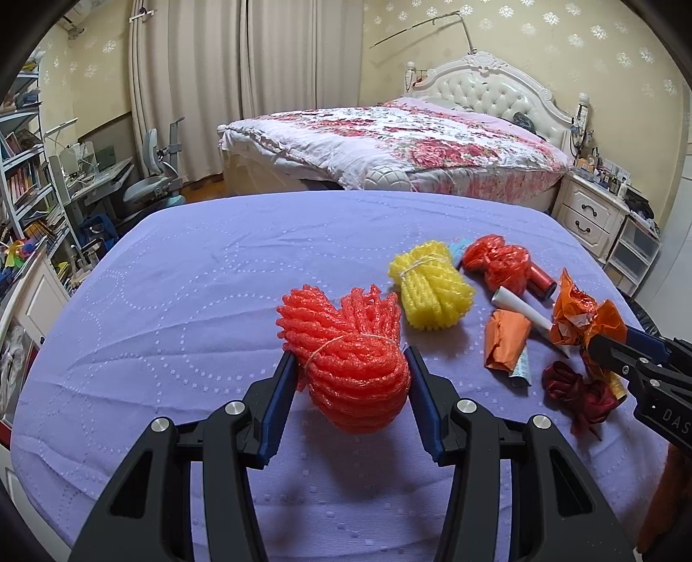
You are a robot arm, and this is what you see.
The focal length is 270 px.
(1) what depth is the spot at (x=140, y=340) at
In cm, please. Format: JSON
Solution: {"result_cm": 17.8}
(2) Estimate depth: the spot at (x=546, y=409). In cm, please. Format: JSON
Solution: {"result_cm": 13.6}
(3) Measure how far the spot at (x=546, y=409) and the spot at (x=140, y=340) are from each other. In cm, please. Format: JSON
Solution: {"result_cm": 33.1}
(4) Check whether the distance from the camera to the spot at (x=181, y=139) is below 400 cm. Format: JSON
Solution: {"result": true}
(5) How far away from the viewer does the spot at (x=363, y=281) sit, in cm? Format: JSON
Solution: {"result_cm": 23.6}
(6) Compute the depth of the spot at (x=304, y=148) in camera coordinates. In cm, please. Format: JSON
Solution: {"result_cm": 64.0}
